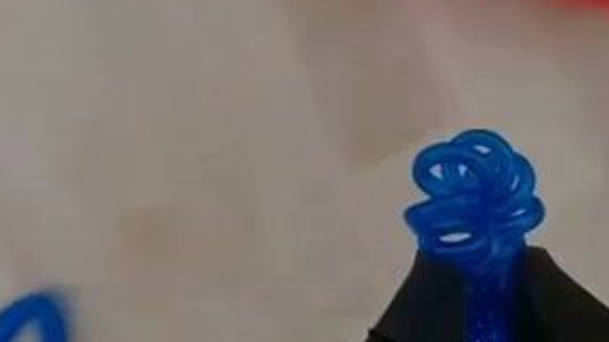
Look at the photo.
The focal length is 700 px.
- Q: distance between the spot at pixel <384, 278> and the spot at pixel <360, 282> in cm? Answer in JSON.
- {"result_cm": 1.0}
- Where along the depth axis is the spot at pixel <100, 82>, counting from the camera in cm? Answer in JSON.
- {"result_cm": 29.8}
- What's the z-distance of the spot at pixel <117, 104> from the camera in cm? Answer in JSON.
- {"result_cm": 29.8}
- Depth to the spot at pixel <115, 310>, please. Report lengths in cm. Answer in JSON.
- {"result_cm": 30.5}
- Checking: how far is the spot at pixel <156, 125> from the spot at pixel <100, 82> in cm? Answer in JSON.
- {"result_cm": 2.8}
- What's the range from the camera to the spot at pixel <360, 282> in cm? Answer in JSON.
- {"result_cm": 29.1}
